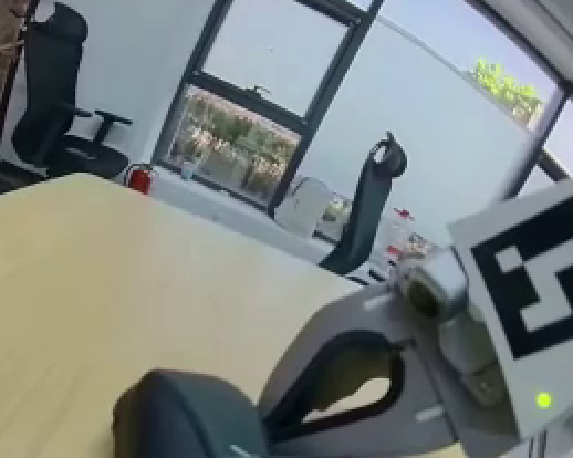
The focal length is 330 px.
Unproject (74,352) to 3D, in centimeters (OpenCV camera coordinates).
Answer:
(-12.5, 6.9, 16.3)

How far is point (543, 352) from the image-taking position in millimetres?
97

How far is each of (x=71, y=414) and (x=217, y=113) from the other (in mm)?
2278

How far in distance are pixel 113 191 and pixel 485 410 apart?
0.50 metres

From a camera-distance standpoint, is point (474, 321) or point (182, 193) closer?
point (474, 321)

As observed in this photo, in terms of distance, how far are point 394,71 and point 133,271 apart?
7.791ft

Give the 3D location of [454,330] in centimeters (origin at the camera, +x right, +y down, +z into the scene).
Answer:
(7.3, 4.2, 13.2)

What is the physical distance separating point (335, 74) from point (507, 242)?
2.29 meters

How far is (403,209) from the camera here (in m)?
2.41

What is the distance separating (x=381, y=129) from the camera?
227.5 centimetres

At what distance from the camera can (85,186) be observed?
1.387ft

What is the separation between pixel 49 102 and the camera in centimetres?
136.0

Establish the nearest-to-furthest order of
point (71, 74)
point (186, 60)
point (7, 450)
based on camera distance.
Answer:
point (7, 450) → point (71, 74) → point (186, 60)

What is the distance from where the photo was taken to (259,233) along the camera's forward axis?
218.7cm

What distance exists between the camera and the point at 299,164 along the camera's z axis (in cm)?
228.9

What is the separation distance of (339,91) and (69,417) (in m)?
2.35

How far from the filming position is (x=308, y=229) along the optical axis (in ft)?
7.41

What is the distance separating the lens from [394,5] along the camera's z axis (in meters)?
2.08

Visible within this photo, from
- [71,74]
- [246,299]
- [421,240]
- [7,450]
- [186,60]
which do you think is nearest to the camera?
[7,450]

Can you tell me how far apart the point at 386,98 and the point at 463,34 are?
30.99 inches

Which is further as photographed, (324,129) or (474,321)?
(324,129)

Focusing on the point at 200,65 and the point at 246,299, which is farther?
the point at 200,65

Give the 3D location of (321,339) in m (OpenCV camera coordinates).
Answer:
(0.019, 0.058, 0.169)
